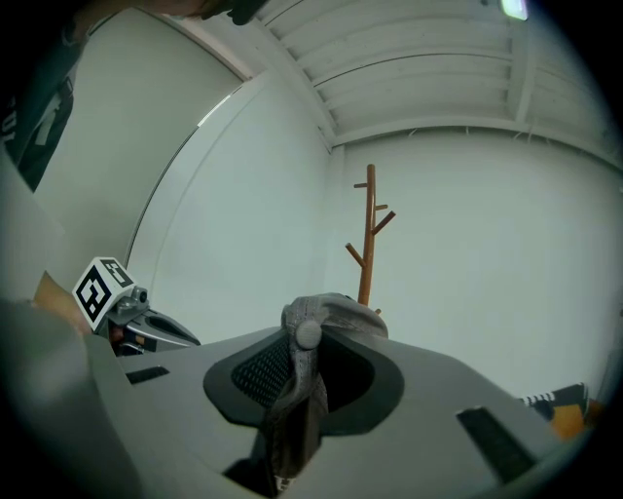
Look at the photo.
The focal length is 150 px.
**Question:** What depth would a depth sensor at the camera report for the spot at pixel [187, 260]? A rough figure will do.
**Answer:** That's 44 centimetres.

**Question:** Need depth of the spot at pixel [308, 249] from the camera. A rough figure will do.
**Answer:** I'd say 106 centimetres.

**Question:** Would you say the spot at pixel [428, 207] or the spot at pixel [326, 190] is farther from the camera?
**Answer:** The spot at pixel [326, 190], by depth.

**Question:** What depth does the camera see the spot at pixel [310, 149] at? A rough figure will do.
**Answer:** That's 106 centimetres.

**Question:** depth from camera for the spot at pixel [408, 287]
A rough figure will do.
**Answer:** The camera is 78 centimetres from the spot at pixel [408, 287].

